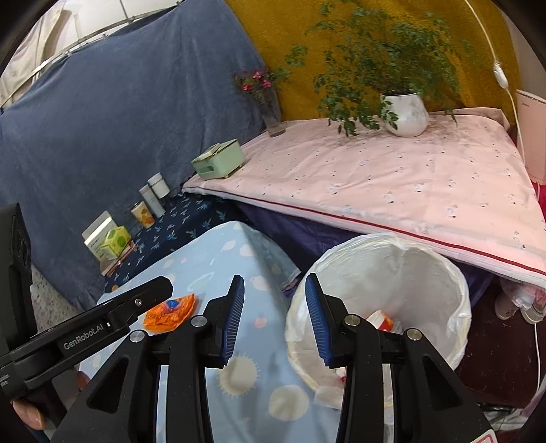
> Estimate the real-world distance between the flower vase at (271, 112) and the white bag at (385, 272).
104.4 cm.
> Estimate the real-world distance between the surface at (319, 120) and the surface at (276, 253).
79.4 cm.
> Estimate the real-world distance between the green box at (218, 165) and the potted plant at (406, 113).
65.6 cm.
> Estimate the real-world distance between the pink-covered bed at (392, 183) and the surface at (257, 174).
43.7 cm.
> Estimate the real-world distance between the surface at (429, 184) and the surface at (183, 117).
113.8 cm.
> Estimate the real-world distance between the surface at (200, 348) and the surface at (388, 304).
40.4 cm.
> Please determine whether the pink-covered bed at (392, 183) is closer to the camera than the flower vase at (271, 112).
Yes.
